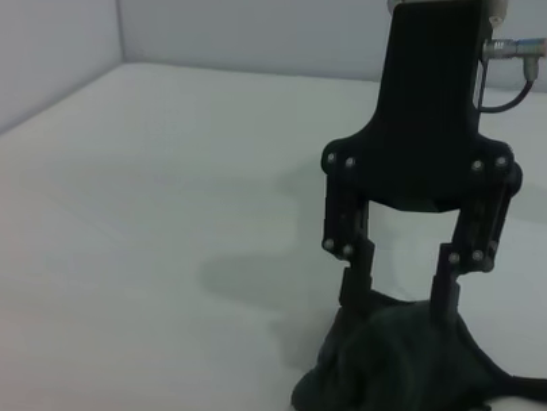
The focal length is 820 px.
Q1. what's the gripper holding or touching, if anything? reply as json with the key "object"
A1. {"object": "dark cloth"}

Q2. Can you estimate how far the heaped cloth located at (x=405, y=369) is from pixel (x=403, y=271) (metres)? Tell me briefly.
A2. Approximately 0.148 meters.

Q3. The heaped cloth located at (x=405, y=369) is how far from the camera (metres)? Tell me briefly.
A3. About 0.367 meters.

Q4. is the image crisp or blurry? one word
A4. blurry

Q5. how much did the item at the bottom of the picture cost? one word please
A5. unknown

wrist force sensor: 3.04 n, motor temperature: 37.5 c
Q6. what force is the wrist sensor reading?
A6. 3.04 n

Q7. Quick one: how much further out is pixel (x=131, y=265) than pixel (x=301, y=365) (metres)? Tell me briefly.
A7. 0.095 meters farther.

